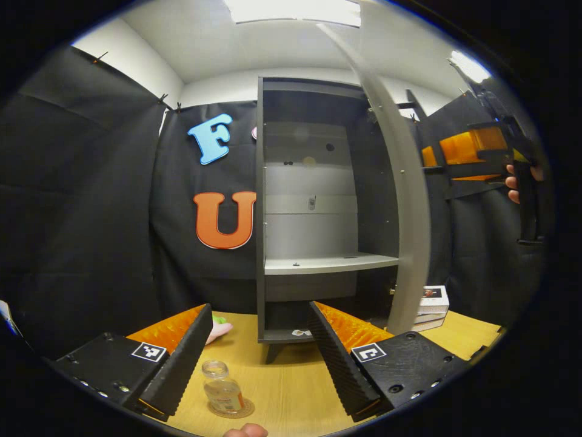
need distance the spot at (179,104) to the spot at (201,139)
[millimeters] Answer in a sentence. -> Going straight from the spot at (179,104) to the spot at (201,139) covers 429 millimeters.
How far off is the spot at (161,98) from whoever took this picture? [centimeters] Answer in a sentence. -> The spot at (161,98) lies at roughly 73.5 centimeters from the camera.
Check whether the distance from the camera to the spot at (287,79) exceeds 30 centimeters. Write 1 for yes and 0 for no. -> 1
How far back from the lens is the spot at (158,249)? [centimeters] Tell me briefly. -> The depth of the spot at (158,249) is 75.0 centimeters.
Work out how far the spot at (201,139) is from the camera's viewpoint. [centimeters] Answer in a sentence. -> Along the camera's viewing axis, the spot at (201,139) is 85.3 centimeters out.
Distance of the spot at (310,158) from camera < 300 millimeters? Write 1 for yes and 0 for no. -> 0
